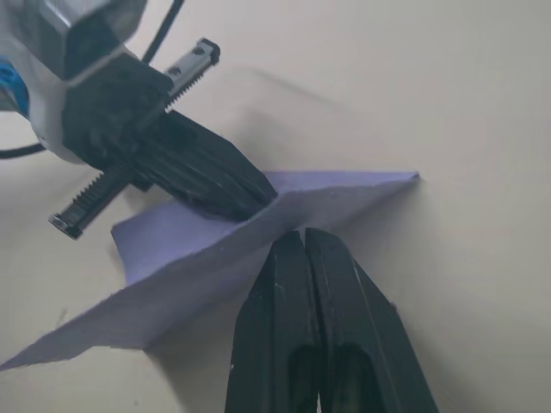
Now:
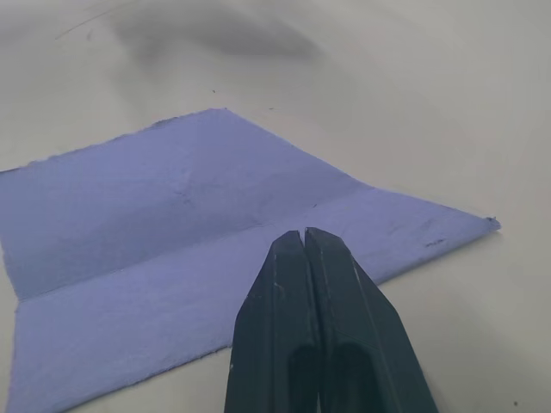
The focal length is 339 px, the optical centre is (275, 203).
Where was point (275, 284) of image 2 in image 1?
on the gripper
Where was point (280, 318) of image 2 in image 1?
on the gripper
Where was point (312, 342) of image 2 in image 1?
on the gripper
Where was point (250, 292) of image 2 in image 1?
on the gripper
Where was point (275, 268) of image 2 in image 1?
on the gripper
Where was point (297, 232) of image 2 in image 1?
on the gripper
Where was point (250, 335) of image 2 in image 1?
on the gripper
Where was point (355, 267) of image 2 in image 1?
on the gripper
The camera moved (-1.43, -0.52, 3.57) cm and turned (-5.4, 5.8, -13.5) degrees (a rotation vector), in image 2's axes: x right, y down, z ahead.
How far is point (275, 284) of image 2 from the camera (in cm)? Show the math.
In image 1: it moves with the camera, so can't triangulate
Depth by eye: about 6.8 cm
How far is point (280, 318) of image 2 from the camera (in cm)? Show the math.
In image 1: it moves with the camera, so can't triangulate
Depth by eye: about 6.1 cm
